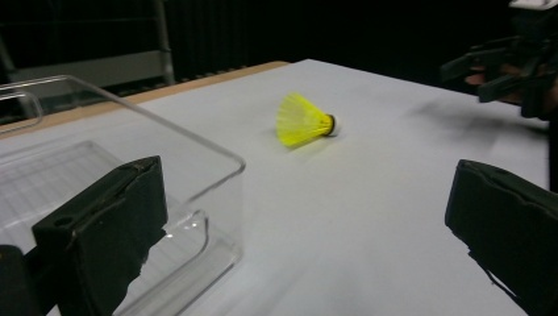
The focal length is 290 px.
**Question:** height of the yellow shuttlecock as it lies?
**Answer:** Approx. 5.2 cm

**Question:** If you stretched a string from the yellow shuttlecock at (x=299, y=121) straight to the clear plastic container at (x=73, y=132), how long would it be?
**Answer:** Approx. 27.2 cm

